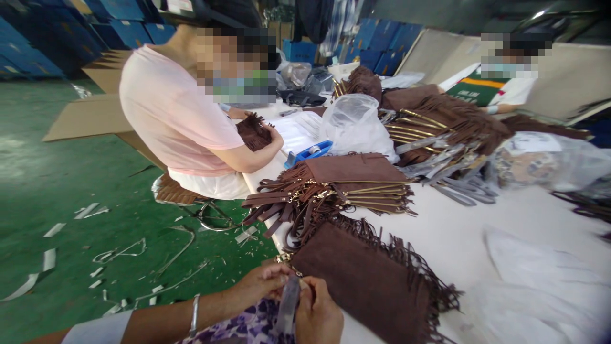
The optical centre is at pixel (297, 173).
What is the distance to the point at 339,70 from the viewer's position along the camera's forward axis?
4.288 feet

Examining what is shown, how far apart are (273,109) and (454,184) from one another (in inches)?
42.43

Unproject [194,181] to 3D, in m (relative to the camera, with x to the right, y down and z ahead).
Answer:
(-0.383, 0.038, 0.556)

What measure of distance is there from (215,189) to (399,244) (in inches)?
26.23

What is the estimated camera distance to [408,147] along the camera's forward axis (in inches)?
23.64

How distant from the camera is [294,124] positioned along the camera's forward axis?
0.826 meters

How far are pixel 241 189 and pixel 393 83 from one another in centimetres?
137.9

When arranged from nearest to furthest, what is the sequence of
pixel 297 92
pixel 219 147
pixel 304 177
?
pixel 219 147
pixel 304 177
pixel 297 92

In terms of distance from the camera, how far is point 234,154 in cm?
40.5

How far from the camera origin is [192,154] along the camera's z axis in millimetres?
461

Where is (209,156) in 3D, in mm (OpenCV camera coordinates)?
(-295, -78, 505)

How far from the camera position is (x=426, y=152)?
0.570m

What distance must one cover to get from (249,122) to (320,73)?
1.136 metres

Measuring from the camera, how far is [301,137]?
747mm

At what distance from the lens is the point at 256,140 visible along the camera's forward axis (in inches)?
24.62

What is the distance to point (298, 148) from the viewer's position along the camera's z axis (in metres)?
0.663

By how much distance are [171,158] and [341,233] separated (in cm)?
58.9

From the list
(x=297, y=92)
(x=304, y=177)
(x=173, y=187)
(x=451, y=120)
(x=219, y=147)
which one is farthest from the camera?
(x=297, y=92)

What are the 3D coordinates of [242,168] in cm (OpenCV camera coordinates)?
(-16.0, -2.3, 44.2)

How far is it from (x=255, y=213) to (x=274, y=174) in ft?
0.666

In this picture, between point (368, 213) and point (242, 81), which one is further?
point (242, 81)

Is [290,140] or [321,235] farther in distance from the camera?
[290,140]

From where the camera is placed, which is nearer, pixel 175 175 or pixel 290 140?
pixel 175 175
